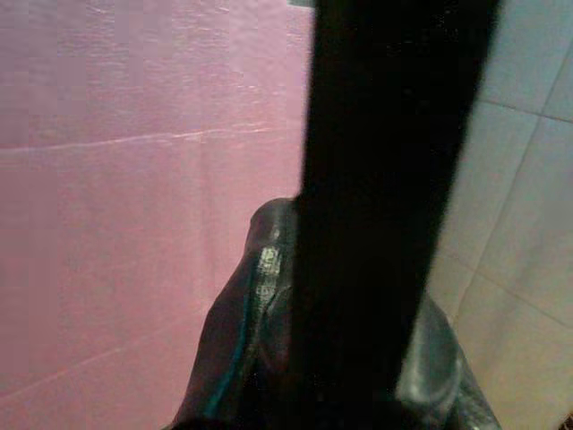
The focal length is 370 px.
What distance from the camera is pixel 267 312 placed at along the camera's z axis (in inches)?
2.44

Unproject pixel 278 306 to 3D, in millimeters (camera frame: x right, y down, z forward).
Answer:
(-2, 16, 62)

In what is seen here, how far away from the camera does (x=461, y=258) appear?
21.75 inches

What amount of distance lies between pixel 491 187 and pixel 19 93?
50.5 cm

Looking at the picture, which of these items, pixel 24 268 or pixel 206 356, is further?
pixel 24 268

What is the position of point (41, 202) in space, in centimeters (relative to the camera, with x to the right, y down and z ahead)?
(-15.1, -0.7, 22.1)

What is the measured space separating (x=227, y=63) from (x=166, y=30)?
0.147 feet

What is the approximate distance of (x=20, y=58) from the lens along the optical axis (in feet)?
0.612

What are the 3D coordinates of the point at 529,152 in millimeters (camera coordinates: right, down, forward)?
(286, -73, 433)

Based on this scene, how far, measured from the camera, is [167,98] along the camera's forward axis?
23.7cm

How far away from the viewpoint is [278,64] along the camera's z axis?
27.3 cm

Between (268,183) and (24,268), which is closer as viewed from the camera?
(24,268)

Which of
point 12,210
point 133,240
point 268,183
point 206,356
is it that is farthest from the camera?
point 268,183

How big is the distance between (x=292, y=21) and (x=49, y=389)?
33.4 centimetres

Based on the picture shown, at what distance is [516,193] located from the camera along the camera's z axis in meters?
0.459

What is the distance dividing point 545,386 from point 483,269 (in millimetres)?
172

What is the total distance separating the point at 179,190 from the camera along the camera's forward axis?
270 millimetres

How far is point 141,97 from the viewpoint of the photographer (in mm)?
227

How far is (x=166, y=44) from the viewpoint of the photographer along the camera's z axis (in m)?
0.222

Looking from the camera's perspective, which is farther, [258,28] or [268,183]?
[268,183]

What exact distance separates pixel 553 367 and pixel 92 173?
582mm

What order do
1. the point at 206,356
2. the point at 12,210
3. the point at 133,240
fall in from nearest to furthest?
the point at 206,356 → the point at 12,210 → the point at 133,240

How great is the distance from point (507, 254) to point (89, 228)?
49.7 centimetres
